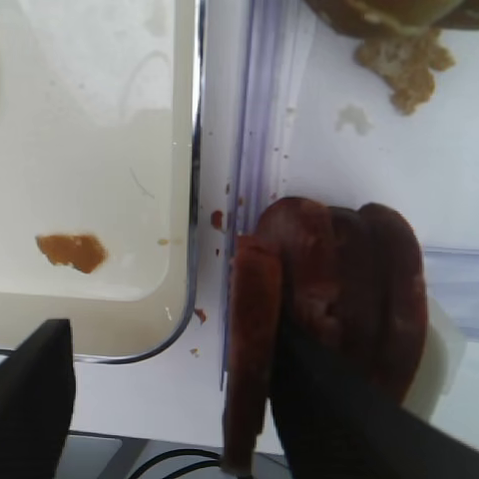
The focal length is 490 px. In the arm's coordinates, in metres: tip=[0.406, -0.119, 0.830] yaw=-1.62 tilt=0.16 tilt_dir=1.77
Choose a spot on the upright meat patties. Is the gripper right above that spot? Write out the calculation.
Upright meat patties: at (330, 289)
Spot straight below the gripper: (192, 271)
Gap right in the image ≈ 0.037 m
Gap up in the image ≈ 0.017 m, ignoring height (the point only appears below the landing spot because of the viewpoint)
Image right, in the arm's axes = (cos(yaw), sin(yaw)) = (cos(-1.62), sin(-1.62)) = (-0.049, -0.999)
Image up, in the arm's axes = (-sin(yaw), cos(yaw)) = (0.999, -0.049)
Move = gap right × image right + gap up × image up = 0.037 × (-0.049, -0.999) + 0.017 × (0.999, -0.049) = (0.015, -0.038) m
New position = tip + move = (0.406, -0.119) + (0.015, -0.038) = (0.421, -0.157) m
Distance to move = √(0.015² + (-0.038)²) = 0.041 m
Lined up (within 0.02 m)? 0.041 ≥ 0.02, so no
